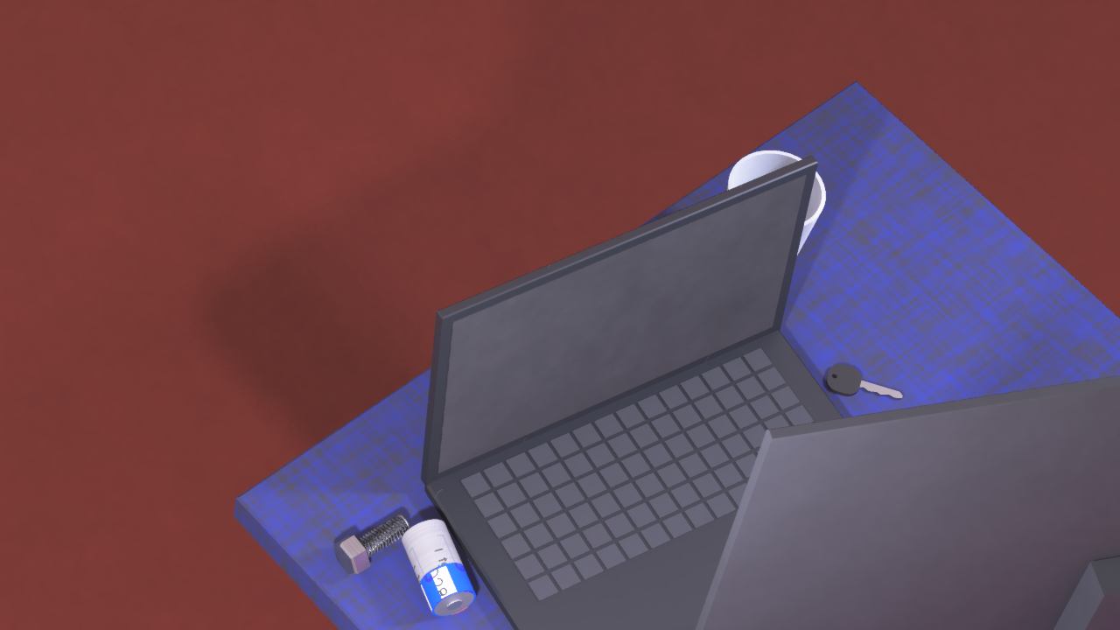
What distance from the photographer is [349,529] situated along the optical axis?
2.25 meters

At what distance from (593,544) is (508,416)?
0.360 feet

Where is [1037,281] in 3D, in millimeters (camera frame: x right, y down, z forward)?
(372, -26, 2467)

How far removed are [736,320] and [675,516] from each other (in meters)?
0.16

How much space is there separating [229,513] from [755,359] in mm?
784

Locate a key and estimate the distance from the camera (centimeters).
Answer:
[854, 382], 238.3 centimeters

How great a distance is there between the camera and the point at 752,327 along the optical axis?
2366 mm

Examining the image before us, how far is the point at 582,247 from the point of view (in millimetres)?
3223

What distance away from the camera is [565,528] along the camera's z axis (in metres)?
2.26

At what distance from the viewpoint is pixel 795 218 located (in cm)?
228.5

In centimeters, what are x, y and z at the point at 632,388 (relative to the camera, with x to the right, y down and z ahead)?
(5.3, 5.4, 233.1)

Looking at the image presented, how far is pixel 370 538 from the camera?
2.23 meters

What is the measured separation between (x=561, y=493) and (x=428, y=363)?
850 mm

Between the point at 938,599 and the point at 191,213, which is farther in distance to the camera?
the point at 191,213

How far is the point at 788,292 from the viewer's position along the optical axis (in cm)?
242.7

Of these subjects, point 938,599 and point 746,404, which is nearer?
point 938,599

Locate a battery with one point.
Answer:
[438, 568]

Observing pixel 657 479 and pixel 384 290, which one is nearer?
pixel 657 479

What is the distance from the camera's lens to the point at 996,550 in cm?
194.4
